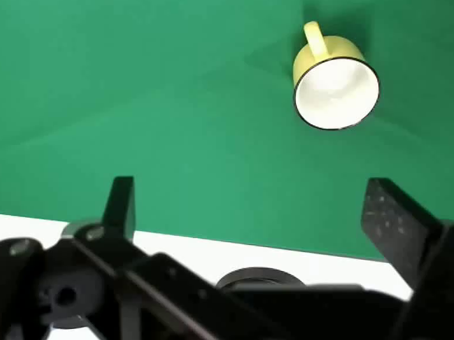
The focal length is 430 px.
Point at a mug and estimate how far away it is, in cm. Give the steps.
Position in the image: (335, 90)
Edge pixels: (322, 129), (347, 39)
Span in pixels = sqrt((347 - 322)**2 + (129 - 39)**2) = 93 px
Physical span ~ 11.3 cm
Depth = focal length * physical span / span in pixels = 430 * 11.3 / 93 = 52.2 cm
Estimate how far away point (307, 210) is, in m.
0.716
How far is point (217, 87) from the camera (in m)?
0.610
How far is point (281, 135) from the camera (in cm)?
64.2
